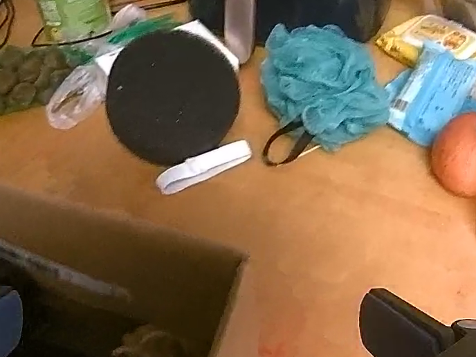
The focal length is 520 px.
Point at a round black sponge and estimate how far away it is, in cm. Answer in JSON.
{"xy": [173, 98], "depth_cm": 47.9}
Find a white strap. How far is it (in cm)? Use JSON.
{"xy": [204, 165], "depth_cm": 48.9}
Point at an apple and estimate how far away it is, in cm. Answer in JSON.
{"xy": [470, 153], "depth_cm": 41.2}
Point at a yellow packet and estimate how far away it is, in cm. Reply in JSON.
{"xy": [436, 39], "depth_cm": 56.0}
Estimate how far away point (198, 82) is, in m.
0.49
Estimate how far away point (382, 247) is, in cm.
41.8
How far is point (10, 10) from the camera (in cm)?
80.4
